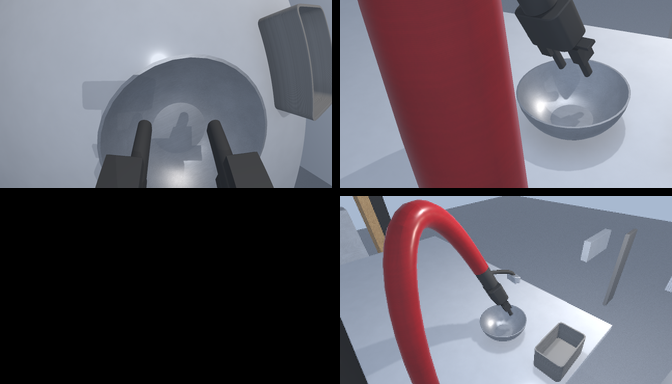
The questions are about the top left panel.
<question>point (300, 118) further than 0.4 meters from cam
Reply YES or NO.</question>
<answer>NO</answer>
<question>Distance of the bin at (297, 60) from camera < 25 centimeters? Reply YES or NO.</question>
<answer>YES</answer>
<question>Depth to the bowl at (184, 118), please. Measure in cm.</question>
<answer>The bowl at (184, 118) lies at roughly 19.5 centimeters from the camera.</answer>
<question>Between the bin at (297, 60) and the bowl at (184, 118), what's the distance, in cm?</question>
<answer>The estimated distance from the bowl at (184, 118) to the bin at (297, 60) is 17.2 centimeters.</answer>
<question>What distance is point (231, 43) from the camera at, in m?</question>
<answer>From the viewpoint of this photo, point (231, 43) is 0.194 meters away.</answer>
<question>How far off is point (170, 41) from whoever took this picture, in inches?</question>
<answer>In camera coordinates, point (170, 41) has a depth of 7.2 inches.</answer>
